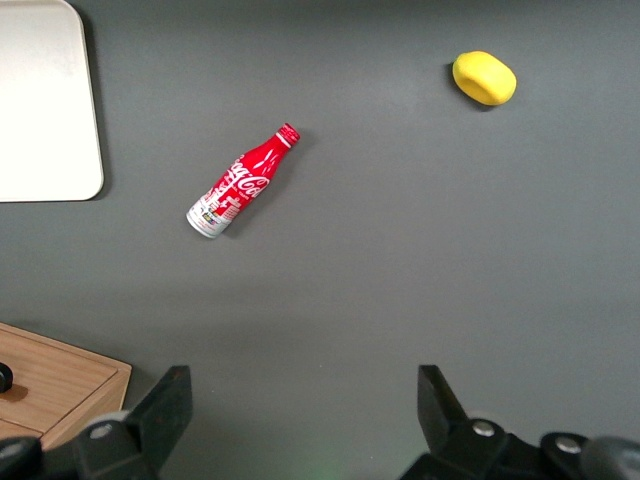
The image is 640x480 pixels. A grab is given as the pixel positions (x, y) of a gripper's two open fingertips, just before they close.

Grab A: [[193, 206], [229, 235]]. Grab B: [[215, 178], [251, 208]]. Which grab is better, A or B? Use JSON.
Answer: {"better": "B", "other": "off_balance"}

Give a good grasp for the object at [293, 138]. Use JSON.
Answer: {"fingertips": [[227, 161], [264, 199]]}

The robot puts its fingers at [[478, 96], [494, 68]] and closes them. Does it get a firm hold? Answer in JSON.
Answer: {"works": false, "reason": "too_narrow"}

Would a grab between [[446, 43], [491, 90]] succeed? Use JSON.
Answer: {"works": false, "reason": "finger_hits_object"}

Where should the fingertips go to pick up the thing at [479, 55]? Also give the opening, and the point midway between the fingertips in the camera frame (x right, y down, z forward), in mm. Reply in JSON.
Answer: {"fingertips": [[466, 101], [496, 56]], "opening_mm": 66, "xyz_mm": [205, -211, 500]}

